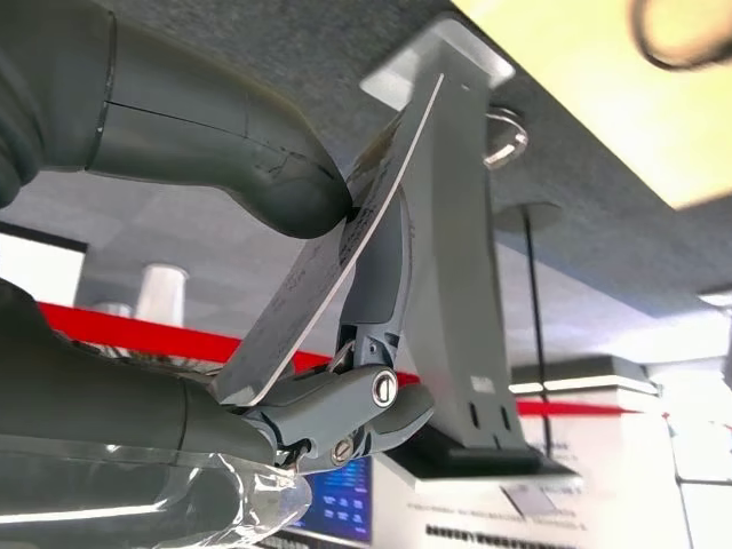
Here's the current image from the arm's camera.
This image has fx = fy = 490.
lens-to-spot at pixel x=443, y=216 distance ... 1.14 meters.
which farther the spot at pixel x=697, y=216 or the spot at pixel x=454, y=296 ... The spot at pixel x=697, y=216.
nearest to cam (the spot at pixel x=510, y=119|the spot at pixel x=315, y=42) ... The spot at pixel x=315, y=42.
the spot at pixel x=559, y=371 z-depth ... 5.47 meters.
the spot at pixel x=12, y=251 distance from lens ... 2.20 meters.
